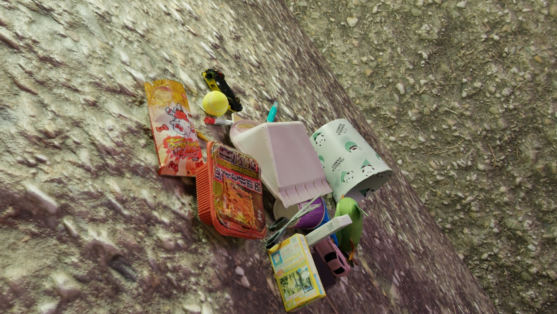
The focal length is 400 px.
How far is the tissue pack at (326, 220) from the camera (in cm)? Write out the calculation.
Edge pixels: (320, 198), (336, 245)
True size ≈ 13.9 cm
Size in pixels = √((336 - 320)² + (245 - 198)²) = 50 px
Distance = focal length · true size / size in pixels = 400 · 13.9 / 50 = 111.2 cm
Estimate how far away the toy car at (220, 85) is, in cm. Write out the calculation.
Edge pixels: (208, 68), (237, 112)
True size ≈ 14.6 cm
Size in pixels = √((237 - 208)² + (112 - 68)²) = 53 px
Distance = focal length · true size / size in pixels = 400 · 14.6 / 53 = 110.2 cm
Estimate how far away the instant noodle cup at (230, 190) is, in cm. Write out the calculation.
Edge pixels: (225, 145), (231, 236)
True size ≈ 18.2 cm
Size in pixels = √((231 - 225)² + (236 - 145)²) = 91 px
Distance = focal length · true size / size in pixels = 400 · 18.2 / 91 = 80.0 cm
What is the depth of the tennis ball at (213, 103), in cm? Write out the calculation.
Edge pixels: (202, 103), (229, 104)
True size ≈ 6.8 cm
Size in pixels = √((229 - 202)² + (104 - 103)²) = 27 px
Distance = focal length · true size / size in pixels = 400 · 6.8 / 27 = 100.7 cm
